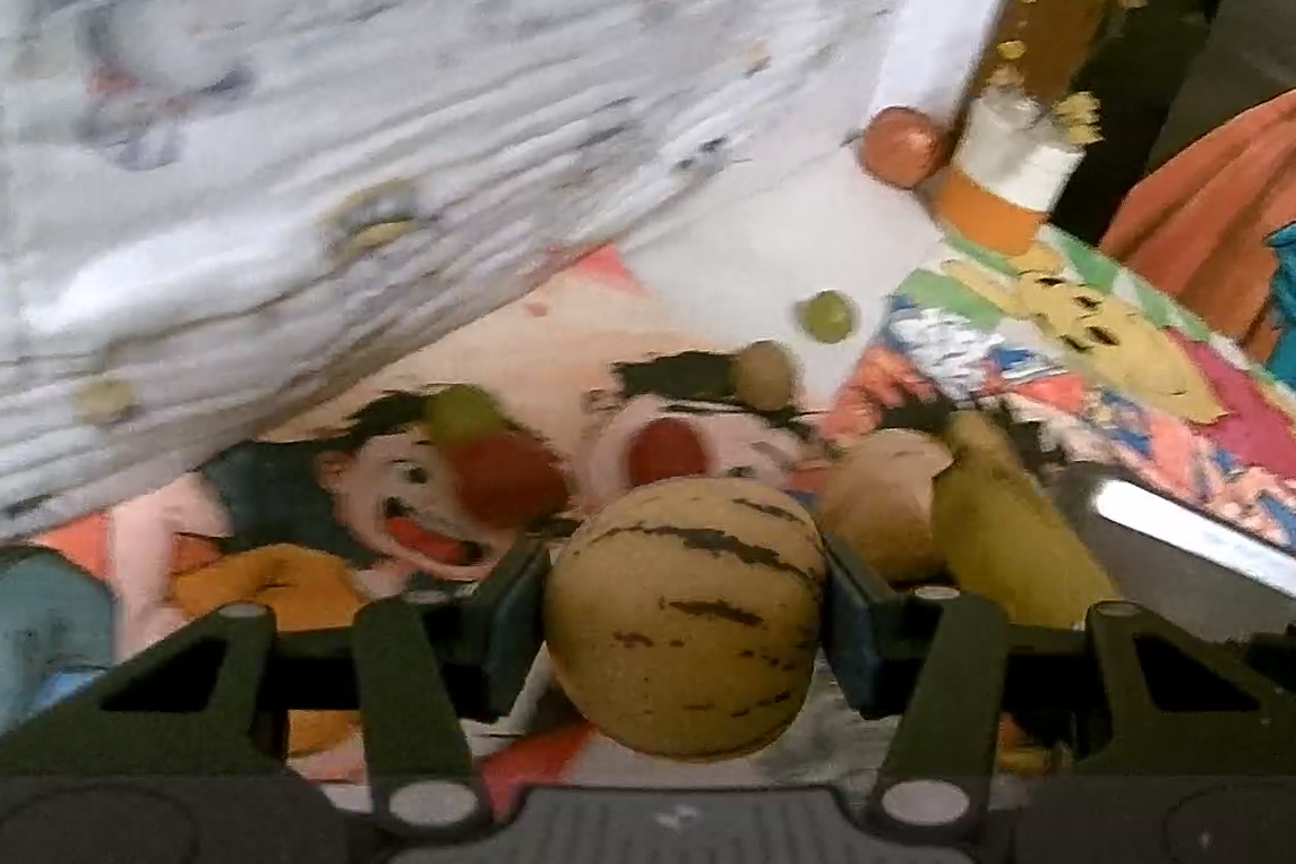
### To shift the view from the larger tan fruit located at 686,596 toward the round tan fruit located at 882,482, should the camera pan right or left?
right

### If the larger tan fruit located at 686,596 were turned to face toward the round tan fruit located at 882,482, which way would it face in the image, left or right?
right

### If this were one lens of a stereo pair, which would show the larger disparity between left and right images: the larger tan fruit located at 686,596 or the round tan fruit located at 882,482?
the larger tan fruit

